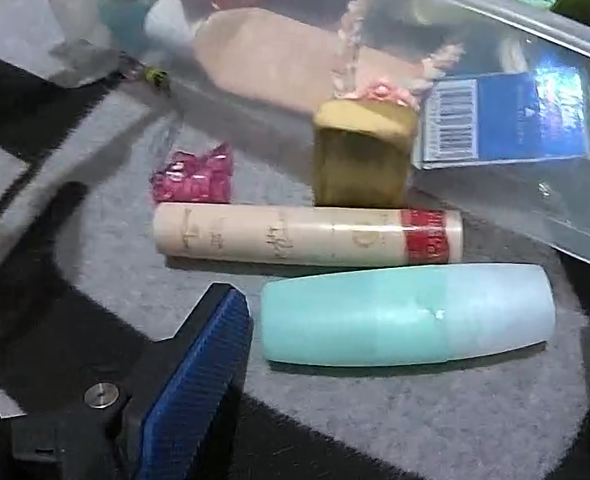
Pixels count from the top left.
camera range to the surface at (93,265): 0.146 meters
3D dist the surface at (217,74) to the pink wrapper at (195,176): 0.035 meters
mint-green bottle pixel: (405,325)
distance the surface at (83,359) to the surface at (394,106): 0.109 meters
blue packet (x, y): (510,115)
